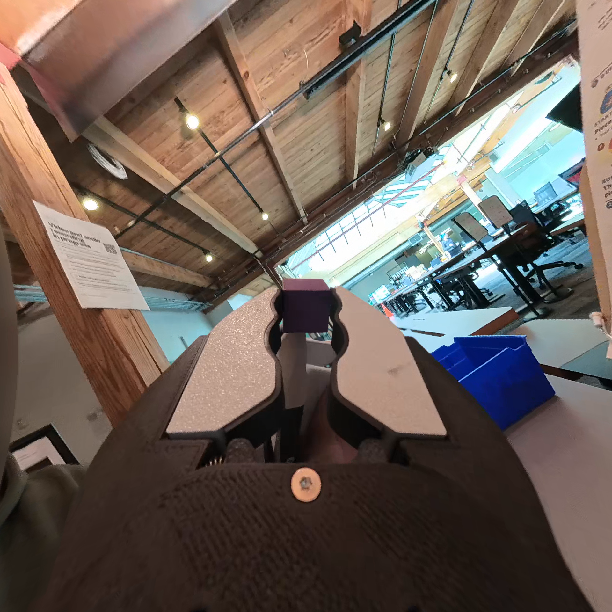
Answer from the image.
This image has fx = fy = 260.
Tell me how far into the scene the wooden post @ (66, 298) sits, measured from the camera. Answer in a sentence.

The photo places the wooden post @ (66, 298) at a depth of 89.3 cm.

Which sits further from the lens, the white table @ (563, 463) or the blue bin @ (496, 374)? Answer in a sentence.

Of the two, the blue bin @ (496, 374) and the white table @ (563, 463), the farther is the blue bin.

From where this photo was taken, how far away is point (292, 202)? Answer in a sentence.

The estimated depth of point (292, 202) from the camera is 497.8 cm.

Which one is deeper in the image, the small dark purple cube @ (305, 309) or point (309, 336)? Answer in a sentence.

From the camera's viewpoint, the farther of point (309, 336) and the small dark purple cube @ (305, 309) is point (309, 336).

